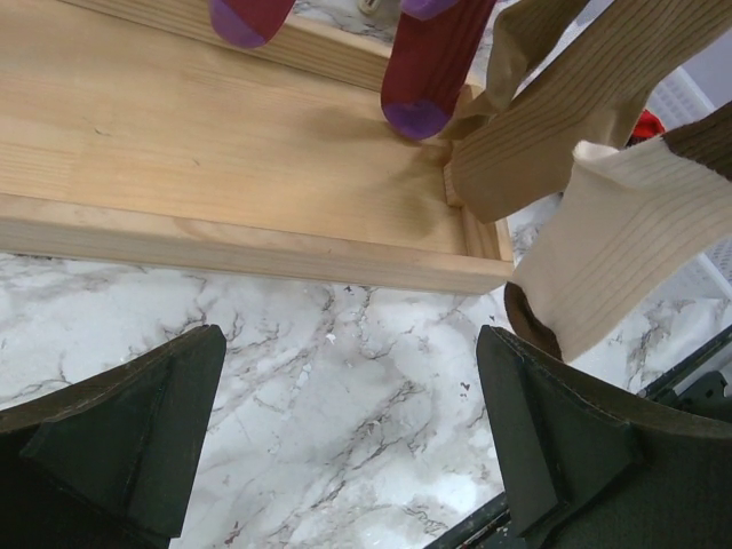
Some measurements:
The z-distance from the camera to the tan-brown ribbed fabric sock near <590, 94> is 280 mm.
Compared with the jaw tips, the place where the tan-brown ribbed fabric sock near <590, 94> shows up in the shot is higher.
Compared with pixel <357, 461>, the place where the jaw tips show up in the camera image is higher.
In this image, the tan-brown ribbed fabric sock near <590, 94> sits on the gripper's right.
